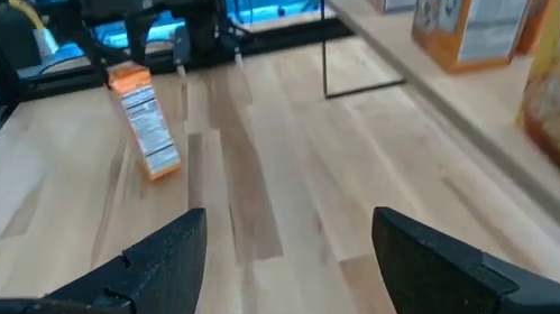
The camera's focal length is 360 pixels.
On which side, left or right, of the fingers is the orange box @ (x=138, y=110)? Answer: left
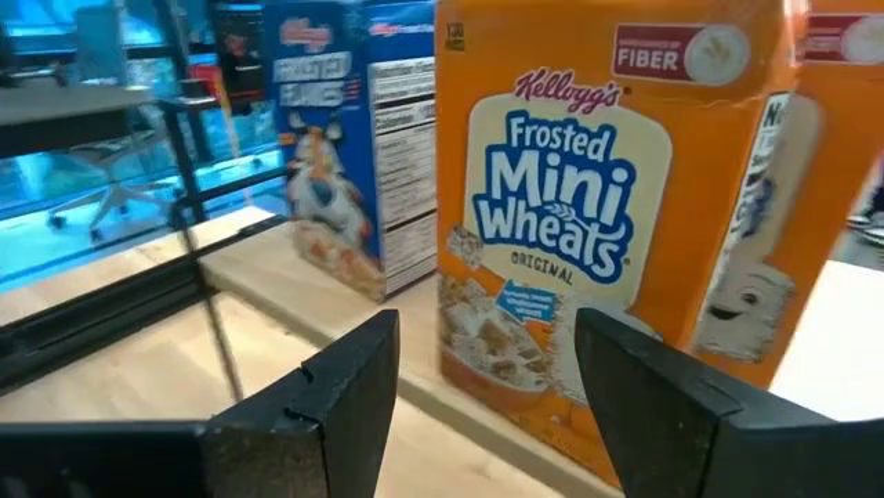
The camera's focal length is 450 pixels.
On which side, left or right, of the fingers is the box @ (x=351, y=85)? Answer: left
